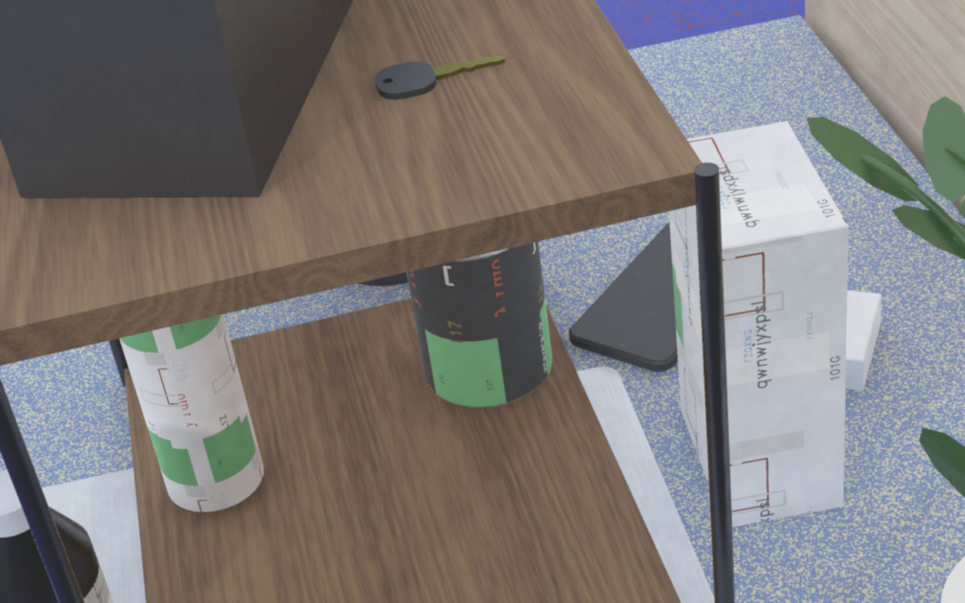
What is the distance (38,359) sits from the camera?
1.05 m

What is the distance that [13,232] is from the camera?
1.968 feet

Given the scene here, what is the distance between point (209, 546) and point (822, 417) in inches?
12.71

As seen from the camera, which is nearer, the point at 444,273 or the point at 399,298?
the point at 444,273

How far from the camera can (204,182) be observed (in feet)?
1.96

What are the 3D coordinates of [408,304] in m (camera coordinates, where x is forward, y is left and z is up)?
(1.025, 0.046, -0.002)

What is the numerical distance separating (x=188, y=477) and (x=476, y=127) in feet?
1.10

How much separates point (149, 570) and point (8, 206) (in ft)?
1.01

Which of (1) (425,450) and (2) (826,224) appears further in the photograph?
(1) (425,450)

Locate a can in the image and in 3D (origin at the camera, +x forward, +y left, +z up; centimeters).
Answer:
[196, 414], at (85.0, 14.6, -5.7)

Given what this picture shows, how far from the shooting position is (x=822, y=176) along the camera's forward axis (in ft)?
3.64

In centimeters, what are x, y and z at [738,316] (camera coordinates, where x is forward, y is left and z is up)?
(78.0, -11.9, -0.7)

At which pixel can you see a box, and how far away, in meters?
[770,324], 0.785 meters

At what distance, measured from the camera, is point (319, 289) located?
57.2cm

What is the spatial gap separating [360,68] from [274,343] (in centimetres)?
37.0

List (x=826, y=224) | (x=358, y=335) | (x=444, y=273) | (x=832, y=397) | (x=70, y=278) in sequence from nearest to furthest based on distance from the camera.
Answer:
(x=70, y=278) → (x=826, y=224) → (x=832, y=397) → (x=444, y=273) → (x=358, y=335)

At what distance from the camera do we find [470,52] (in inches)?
26.28

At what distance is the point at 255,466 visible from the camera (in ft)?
2.94

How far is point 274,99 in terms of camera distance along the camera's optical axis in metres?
0.61
